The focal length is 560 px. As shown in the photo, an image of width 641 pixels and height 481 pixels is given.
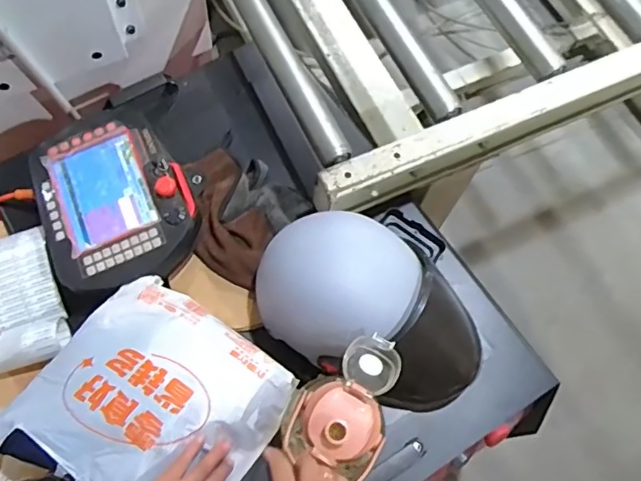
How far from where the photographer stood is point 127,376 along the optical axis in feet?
2.095

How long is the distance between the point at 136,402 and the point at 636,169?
1.578 m

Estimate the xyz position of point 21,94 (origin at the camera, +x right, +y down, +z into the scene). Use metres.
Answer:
(-0.561, -0.274, 1.010)

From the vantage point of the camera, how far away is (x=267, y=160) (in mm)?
973

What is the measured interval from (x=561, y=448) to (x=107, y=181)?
119.6 centimetres

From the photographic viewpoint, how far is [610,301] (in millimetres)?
1533

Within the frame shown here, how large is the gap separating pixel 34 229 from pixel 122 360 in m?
0.310

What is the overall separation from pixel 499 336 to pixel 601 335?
0.795 meters

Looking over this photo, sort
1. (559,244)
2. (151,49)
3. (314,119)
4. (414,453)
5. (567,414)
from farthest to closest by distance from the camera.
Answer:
(559,244), (567,414), (151,49), (314,119), (414,453)

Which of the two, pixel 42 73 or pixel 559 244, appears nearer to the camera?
pixel 42 73

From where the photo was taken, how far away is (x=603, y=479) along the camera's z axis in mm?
1340

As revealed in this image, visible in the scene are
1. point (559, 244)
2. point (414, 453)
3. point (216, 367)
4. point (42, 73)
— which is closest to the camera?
point (216, 367)

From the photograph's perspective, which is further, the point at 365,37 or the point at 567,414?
the point at 567,414

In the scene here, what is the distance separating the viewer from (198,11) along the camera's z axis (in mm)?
1084

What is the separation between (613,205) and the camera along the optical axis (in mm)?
1628

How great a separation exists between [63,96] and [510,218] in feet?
3.839

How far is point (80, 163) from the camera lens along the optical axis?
82.0cm

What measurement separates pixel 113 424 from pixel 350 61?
0.831 meters

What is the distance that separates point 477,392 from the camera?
2.628 ft

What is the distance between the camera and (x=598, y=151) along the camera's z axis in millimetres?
1685

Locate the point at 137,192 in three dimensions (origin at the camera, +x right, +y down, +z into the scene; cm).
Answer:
(-27.2, -7.2, 80.9)

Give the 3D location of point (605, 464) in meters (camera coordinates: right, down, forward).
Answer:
(0.665, 0.527, 1.346)

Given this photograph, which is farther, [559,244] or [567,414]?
[559,244]
